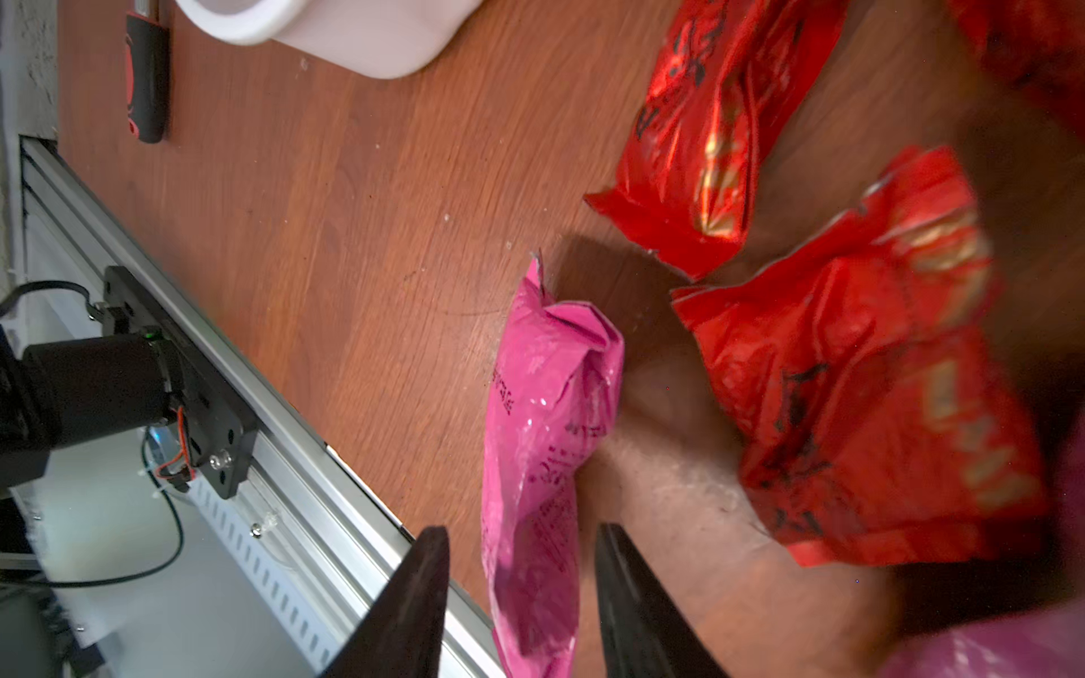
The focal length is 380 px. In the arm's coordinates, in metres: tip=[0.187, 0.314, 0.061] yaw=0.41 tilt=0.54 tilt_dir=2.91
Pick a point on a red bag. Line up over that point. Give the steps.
Red bag: at (894, 467)
Spot straight below the gripper: (546, 523)
Error right in the picture ≈ 0.075 m
Error up in the picture ≈ 0.025 m
Picture right, in the arm's axes = (cos(yaw), sin(yaw)) = (cos(0.41), sin(0.41)) = (0.917, 0.399)
Picture up, in the arm's axes = (-sin(yaw), cos(yaw)) = (-0.399, 0.917)
Move = error right × picture right + error up × picture up = 0.075 × (0.917, 0.399) + 0.025 × (-0.399, 0.917) = (0.059, 0.053) m
Target = tip + move = (0.187, 0.314) + (0.059, 0.053) = (0.246, 0.367) m
Length of the move = √(0.059² + 0.053²) = 0.079 m
Lined up already (within 0.02 m)? 0.079 ≥ 0.02, so no
